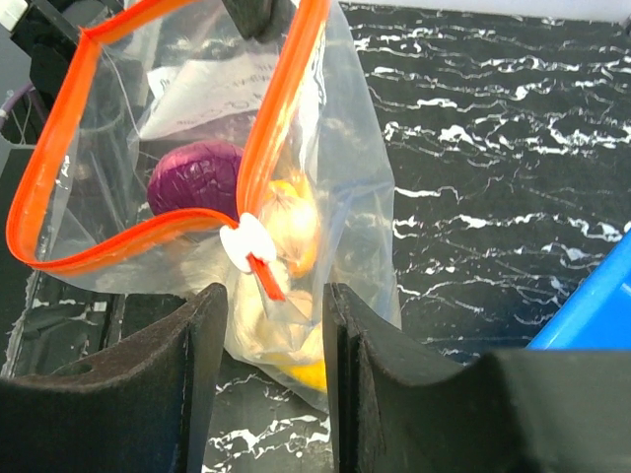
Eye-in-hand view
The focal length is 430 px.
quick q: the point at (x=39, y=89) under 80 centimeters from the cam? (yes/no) yes
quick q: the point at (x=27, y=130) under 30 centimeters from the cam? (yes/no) no
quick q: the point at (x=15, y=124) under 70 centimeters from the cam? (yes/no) yes
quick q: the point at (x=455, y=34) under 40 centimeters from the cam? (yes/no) no
